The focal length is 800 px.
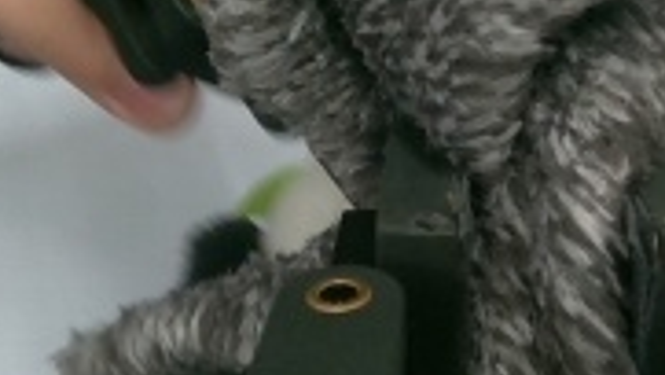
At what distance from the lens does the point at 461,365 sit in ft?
0.264

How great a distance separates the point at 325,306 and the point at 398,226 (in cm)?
1.2

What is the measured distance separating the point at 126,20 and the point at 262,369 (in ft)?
0.289

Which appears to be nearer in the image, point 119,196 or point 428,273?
point 428,273

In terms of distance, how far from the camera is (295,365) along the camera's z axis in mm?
65

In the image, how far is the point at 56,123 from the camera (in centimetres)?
34.9

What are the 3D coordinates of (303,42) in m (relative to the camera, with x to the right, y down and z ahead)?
(-0.003, -0.017, 0.096)

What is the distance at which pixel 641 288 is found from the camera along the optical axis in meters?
0.077

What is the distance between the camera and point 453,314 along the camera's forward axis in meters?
0.078

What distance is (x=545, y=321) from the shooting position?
80 millimetres

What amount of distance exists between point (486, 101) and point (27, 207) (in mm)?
282

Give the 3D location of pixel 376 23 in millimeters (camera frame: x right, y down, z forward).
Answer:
(5, -18, 88)

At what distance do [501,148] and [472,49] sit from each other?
1.2 centimetres

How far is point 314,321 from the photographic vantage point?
0.070 metres

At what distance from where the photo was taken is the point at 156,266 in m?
0.303

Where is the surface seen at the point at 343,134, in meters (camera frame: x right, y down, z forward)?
(0.002, -0.007, 0.103)

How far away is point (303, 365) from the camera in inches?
2.56

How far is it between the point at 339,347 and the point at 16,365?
261 mm

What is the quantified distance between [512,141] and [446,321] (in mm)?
21

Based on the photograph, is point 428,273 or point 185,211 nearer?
point 428,273
